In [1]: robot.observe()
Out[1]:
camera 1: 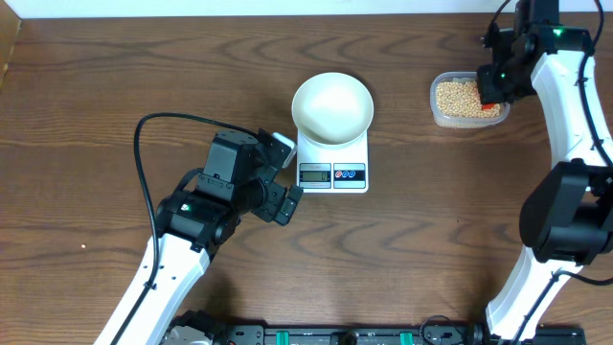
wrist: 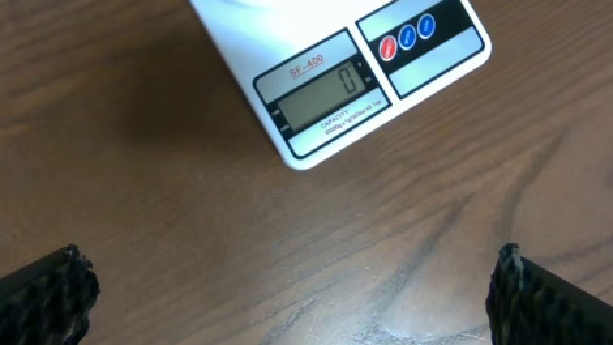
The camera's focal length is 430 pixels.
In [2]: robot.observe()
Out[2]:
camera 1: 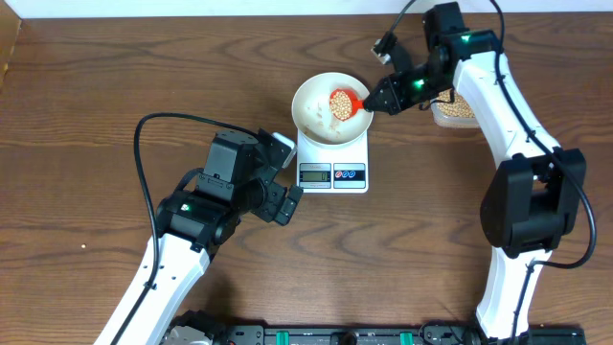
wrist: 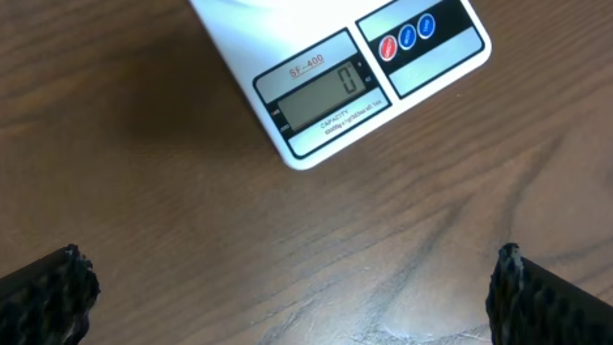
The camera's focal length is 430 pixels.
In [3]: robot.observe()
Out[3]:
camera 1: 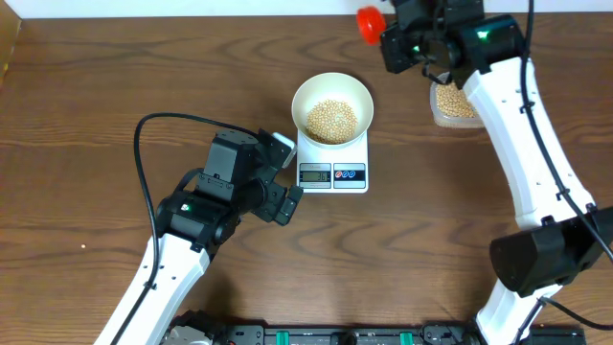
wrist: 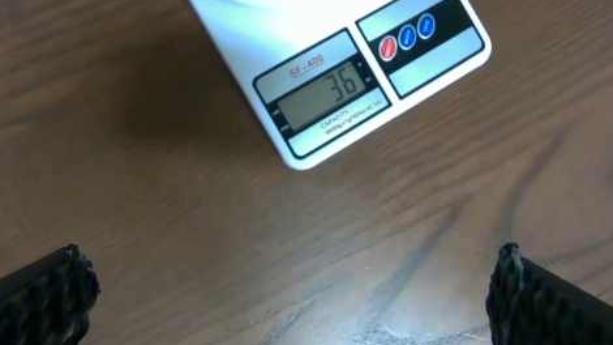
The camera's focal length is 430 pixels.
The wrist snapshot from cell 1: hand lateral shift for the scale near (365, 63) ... right: 4.3 centimeters
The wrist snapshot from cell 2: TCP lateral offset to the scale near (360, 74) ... right: 3.9 centimeters
